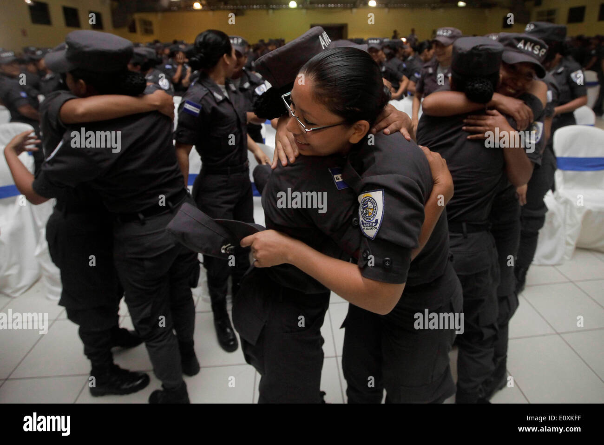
At its longest, the black boot at (116,380) measures roughly 0.25 metres.
The woman wearing eyeglasses at (342,236) has a width of 0.48 metres.
The estimate for the length of the short sleeve at (192,117) is 0.26 metres.
Looking through the camera, the black trousers at (507,275) is about 1.84 metres away.
Looking at the woman wearing eyeglasses at (342,236) and the short sleeve at (192,117), the camera sits closer to the woman wearing eyeglasses.
From where the picture was taken, the black boot at (116,380) is about 2.02 metres away.
